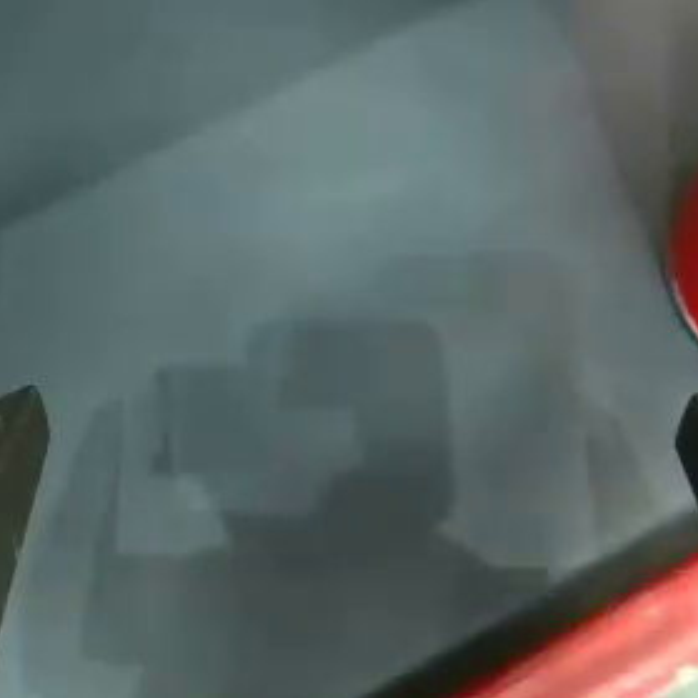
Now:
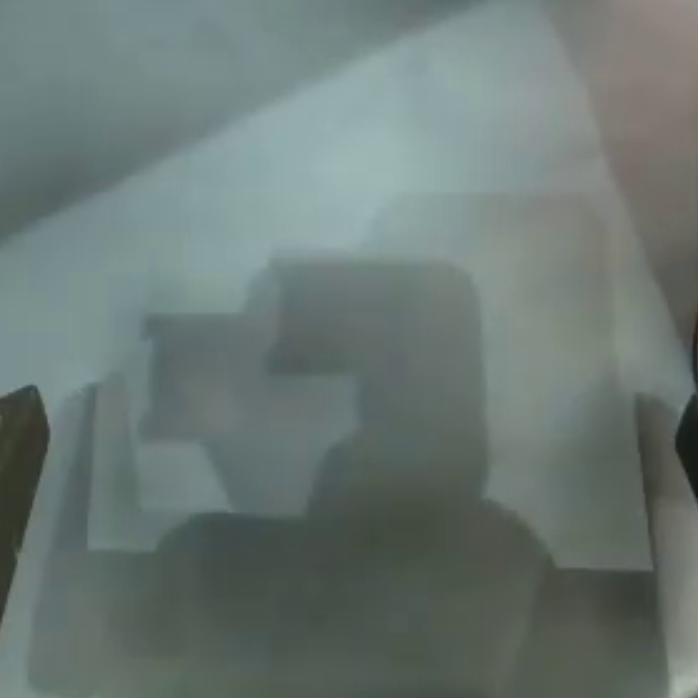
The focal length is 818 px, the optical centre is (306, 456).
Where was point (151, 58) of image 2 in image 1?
[220, 33]
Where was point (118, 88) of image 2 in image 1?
[193, 56]
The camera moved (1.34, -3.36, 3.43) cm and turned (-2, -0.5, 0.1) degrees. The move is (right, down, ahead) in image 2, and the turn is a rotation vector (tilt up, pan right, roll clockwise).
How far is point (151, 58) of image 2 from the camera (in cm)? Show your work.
Match in image 1: (220, 33)
Lens distortion: small
Corrected for the turn = (220, 33) rotated by (2, 0.5, -0.1) degrees = (225, -3)
Disparity in x = 225 - 151 = 74 px
Pixels from centre = 225 - 306 = -81 px
Depth = (focal length * move right - pixels from centre * move ahead) / disparity = (818 * 1.34 - (-81) * 3.43) / 74 = (1096.12 - (-277.83)) / 74 = 1373.95 / 74 = 18.6 cm
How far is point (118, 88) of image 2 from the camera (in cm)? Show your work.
Match in image 1: (193, 56)
Lens distortion: small
Corrected for the turn = (193, 56) rotated by (2, 0.5, -0.1) degrees = (198, 21)
Disparity in x = 198 - 118 = 80 px
Pixels from centre = 198 - 306 = -108 px
Depth = (focal length * move right - pixels from centre * move ahead) / disparity = (818 * 1.34 - (-108) * 3.43) / 80 = (1096.12 - (-370.44)) / 80 = 1466.56 / 80 = 18.3 cm
